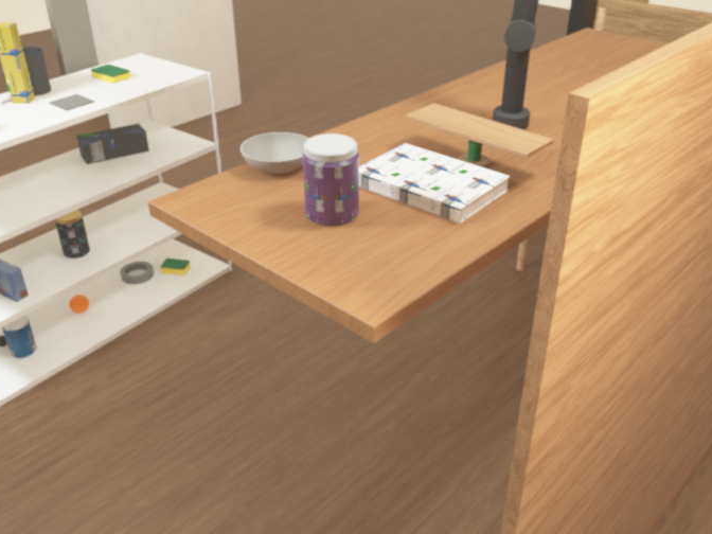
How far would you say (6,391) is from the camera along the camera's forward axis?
2.06m

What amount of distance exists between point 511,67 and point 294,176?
49.7cm

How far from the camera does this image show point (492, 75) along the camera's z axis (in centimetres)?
184.1

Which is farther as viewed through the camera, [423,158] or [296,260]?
[423,158]

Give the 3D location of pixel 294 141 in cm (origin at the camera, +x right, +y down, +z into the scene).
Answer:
(-11.9, -24.1, 142.6)

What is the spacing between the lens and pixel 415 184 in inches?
49.88

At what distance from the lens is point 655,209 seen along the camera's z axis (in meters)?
0.86

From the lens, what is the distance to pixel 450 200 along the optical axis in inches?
47.91

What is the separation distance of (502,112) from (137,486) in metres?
1.22

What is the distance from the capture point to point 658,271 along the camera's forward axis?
965 millimetres

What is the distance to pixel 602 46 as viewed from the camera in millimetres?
2055

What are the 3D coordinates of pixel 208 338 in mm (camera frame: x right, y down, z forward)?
(-454, 220, 2284)

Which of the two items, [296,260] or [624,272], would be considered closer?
[624,272]

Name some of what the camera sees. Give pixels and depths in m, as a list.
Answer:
- jar [331, 179]: 1.151 m
- bowl [274, 152]: 1.427 m
- book [432, 181]: 1.277 m

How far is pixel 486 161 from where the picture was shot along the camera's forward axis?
1392mm

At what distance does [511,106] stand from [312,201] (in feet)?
1.83

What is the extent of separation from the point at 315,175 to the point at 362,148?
33.2 centimetres

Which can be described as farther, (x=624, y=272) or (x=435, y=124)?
(x=435, y=124)
